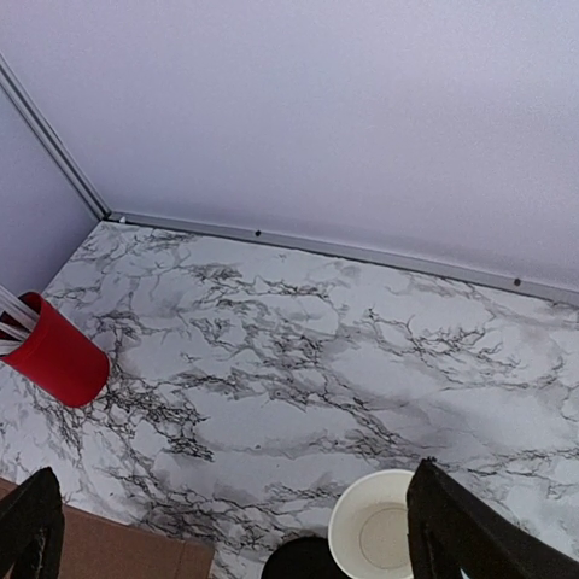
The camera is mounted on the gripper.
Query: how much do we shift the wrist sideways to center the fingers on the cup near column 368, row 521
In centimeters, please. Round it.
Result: 11 cm to the right
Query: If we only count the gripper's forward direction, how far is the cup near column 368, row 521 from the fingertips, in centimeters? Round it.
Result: 11 cm
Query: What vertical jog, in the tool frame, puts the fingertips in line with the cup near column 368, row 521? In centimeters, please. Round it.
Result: 20 cm down
